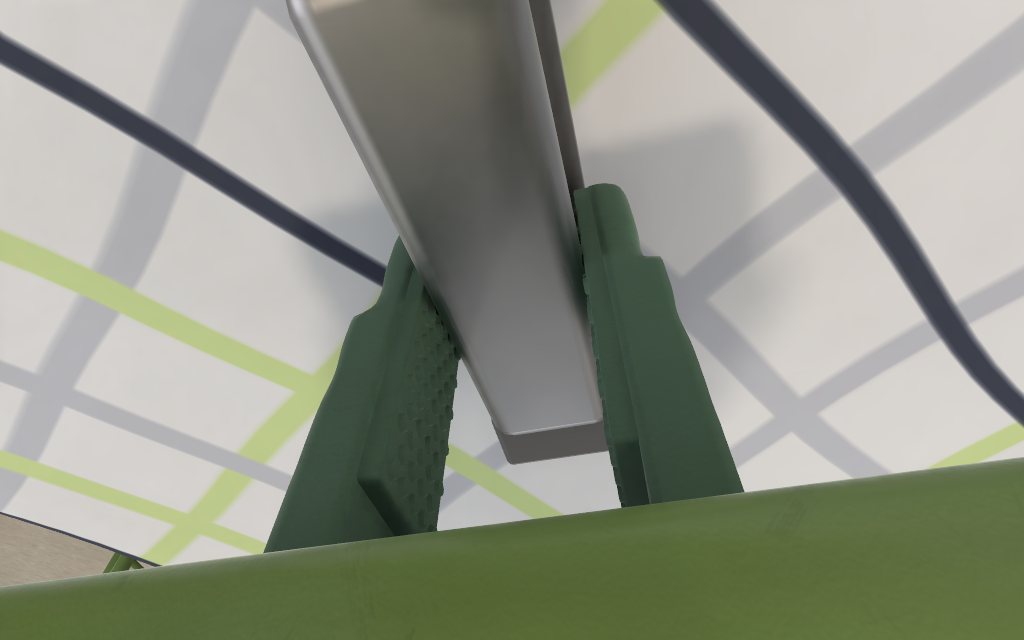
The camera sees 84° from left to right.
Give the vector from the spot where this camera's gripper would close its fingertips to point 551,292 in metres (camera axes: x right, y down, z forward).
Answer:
(0.006, 0.021, -0.039)

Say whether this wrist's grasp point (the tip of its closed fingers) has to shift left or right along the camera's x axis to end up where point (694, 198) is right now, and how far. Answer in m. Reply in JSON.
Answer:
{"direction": "right", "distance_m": 0.048}

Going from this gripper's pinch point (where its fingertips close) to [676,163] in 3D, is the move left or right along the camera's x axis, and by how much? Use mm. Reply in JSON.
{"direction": "right", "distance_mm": 42}

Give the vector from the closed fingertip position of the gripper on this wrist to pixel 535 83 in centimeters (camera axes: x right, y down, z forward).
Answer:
(0.2, -0.7, -6.6)

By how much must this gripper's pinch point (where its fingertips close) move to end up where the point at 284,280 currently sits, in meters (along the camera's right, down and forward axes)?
(-0.071, 0.014, 0.030)

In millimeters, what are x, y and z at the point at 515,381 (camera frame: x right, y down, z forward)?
(1, 13, 124)

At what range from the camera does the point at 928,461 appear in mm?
222

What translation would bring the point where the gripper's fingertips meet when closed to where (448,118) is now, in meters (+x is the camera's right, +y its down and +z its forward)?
(-0.010, -0.002, -0.065)

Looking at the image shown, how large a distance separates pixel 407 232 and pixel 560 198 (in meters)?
0.026

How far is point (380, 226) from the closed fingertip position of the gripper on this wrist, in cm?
4.3

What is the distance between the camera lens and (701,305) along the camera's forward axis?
0.177m

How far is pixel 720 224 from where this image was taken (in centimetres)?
16.0

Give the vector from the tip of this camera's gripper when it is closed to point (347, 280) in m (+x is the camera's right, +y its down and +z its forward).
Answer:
(-0.051, 0.014, 0.029)

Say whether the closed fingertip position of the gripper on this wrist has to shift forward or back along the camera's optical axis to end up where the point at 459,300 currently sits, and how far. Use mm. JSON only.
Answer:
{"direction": "back", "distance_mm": 38}

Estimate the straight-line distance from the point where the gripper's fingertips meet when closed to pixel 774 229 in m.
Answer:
0.074

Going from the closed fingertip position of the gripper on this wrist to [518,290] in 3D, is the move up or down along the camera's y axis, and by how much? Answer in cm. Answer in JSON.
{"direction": "down", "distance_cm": 2.0}

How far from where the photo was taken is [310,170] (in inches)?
5.97

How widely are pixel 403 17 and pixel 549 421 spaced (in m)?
0.093

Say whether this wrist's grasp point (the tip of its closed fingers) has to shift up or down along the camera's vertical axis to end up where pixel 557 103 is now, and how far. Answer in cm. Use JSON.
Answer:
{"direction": "up", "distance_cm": 1.9}

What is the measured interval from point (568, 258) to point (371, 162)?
3.7 cm
